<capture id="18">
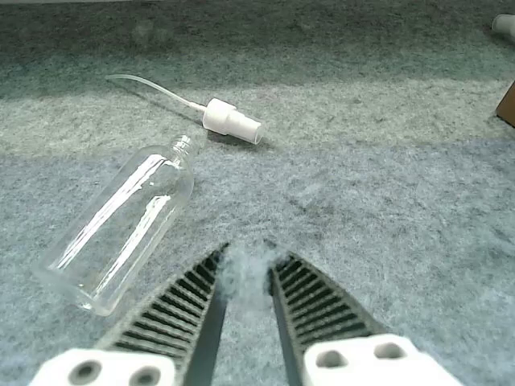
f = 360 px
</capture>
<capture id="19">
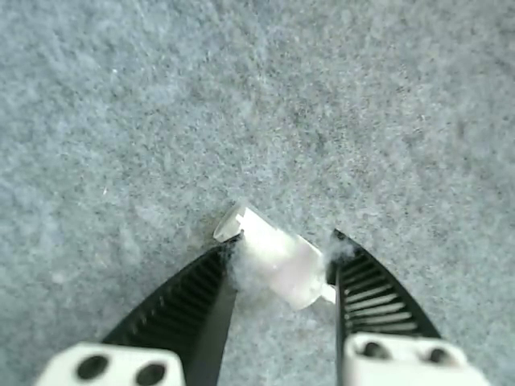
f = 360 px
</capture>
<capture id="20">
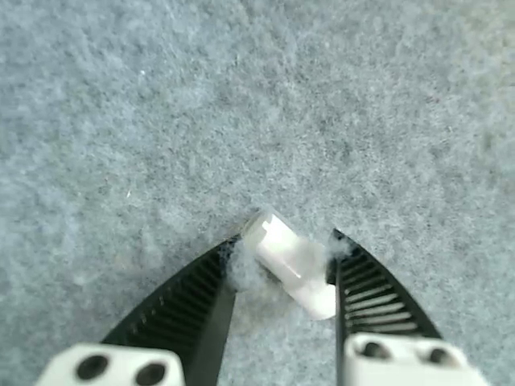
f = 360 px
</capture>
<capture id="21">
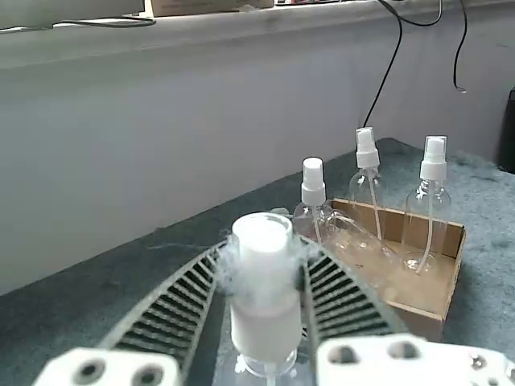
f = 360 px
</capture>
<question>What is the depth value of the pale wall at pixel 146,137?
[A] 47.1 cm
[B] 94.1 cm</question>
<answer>A</answer>
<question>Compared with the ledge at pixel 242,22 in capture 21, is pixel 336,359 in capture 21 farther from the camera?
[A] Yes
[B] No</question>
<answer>B</answer>
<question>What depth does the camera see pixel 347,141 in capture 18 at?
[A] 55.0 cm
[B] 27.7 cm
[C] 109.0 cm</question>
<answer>B</answer>
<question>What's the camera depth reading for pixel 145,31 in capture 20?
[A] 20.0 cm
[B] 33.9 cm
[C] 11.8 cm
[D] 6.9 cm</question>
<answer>C</answer>
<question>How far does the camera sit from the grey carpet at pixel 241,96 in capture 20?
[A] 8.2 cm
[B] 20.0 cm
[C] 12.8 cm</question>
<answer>C</answer>
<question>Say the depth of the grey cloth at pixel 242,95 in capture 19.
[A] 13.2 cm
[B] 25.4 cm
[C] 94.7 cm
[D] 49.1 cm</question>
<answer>A</answer>
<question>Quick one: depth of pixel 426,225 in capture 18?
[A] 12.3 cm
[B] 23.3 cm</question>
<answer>B</answer>
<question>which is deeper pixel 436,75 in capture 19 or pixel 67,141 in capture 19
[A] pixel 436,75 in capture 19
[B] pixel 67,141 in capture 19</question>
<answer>A</answer>
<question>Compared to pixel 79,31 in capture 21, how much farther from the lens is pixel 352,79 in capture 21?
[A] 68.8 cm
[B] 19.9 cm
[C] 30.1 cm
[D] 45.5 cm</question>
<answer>C</answer>
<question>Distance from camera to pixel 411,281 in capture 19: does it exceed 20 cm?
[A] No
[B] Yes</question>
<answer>A</answer>
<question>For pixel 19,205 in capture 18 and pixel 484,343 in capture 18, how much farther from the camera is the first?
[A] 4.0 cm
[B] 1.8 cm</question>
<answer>A</answer>
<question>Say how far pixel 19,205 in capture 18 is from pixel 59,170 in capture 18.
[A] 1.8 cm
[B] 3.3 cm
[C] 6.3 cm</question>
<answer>B</answer>
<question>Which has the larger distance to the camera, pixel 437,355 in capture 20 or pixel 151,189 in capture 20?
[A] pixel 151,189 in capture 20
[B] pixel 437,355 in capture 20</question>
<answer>A</answer>
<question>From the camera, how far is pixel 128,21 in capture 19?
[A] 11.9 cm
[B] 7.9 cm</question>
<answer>A</answer>
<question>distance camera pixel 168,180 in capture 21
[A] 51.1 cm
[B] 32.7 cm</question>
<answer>A</answer>
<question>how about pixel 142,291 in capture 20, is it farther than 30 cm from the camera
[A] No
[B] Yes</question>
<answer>A</answer>
